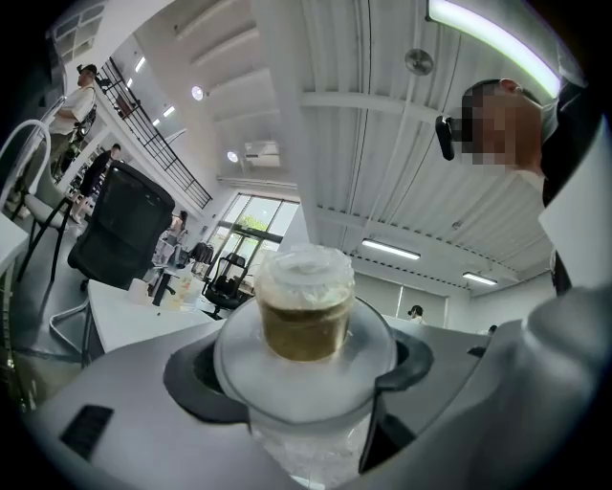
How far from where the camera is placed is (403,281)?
366.7 cm

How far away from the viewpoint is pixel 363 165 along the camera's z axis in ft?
5.281

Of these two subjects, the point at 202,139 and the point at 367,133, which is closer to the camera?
the point at 367,133

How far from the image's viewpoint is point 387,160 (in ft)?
4.661

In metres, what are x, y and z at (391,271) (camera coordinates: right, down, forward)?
(2.608, 0.745, 3.833)

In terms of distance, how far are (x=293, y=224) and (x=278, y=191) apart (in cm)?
171.3

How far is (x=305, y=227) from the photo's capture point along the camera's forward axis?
4.845 metres

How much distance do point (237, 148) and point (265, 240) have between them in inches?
173.14

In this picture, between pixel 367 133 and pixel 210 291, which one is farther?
pixel 210 291

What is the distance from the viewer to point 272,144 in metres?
4.395

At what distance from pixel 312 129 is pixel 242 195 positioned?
587.3 cm

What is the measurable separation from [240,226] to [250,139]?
357.5 centimetres

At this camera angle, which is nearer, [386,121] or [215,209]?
[386,121]

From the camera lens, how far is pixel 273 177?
553.4 cm

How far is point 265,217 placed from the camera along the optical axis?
565.2 cm

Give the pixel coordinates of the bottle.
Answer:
(303, 308)

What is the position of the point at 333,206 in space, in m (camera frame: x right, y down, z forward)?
(0.555, -0.723, 2.547)

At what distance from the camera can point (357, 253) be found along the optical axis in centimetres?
387.9
